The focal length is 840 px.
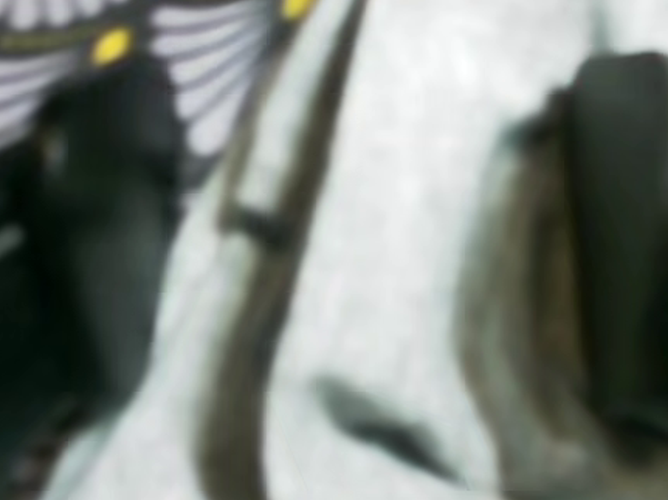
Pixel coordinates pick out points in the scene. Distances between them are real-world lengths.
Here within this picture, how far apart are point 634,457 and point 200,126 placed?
0.07 metres

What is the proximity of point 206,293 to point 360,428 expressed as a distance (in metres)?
0.03

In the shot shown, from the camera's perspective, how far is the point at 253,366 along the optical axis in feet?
0.37

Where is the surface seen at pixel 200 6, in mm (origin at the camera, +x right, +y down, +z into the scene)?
(-18, -33, 114)

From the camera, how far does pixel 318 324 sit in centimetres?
11.0

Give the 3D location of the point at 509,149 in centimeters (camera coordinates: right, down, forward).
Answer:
(2.4, -1.4, 11.2)

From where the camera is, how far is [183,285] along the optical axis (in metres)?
0.11

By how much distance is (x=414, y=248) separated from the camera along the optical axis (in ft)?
0.37

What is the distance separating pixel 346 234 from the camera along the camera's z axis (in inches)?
4.40

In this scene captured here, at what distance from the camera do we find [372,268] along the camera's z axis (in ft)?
0.37

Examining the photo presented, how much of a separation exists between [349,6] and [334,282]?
37mm

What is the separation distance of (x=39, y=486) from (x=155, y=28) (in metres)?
0.06

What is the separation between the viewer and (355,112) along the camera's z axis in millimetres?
112

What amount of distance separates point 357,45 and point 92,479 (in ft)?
0.22

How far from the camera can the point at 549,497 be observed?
10.9cm

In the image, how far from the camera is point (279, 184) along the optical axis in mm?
113

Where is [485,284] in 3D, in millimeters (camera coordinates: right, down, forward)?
(20, 4, 112)
